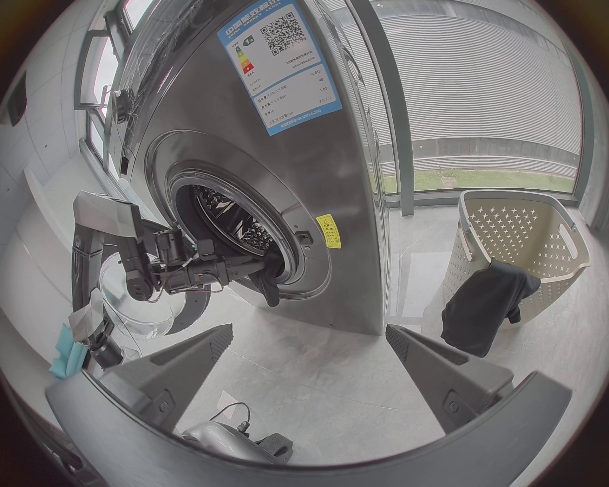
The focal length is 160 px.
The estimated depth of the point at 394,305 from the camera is 530 mm.
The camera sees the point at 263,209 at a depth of 218 mm.
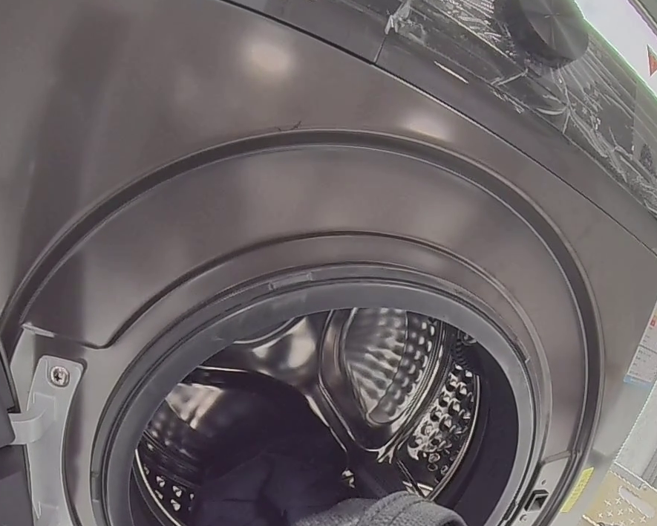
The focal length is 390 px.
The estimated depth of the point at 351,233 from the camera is 203 mm.
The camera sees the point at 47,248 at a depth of 163 mm.
